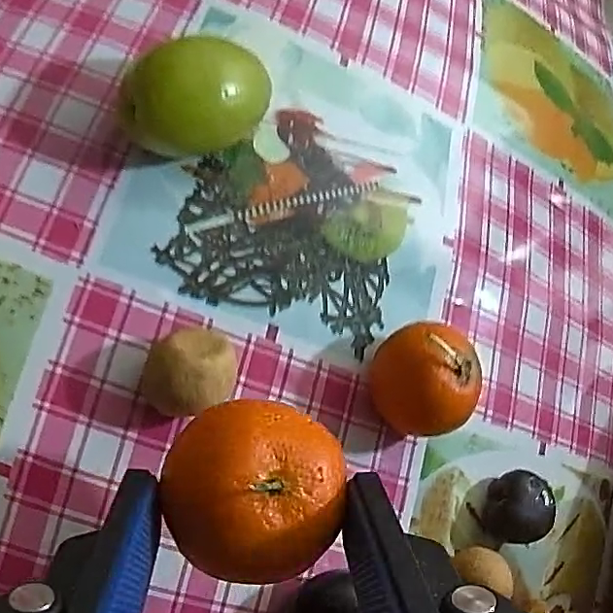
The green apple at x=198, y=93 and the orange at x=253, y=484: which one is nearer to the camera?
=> The orange.
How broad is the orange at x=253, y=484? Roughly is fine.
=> 4 centimetres.
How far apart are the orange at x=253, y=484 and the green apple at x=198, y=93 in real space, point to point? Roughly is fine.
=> 11 centimetres.
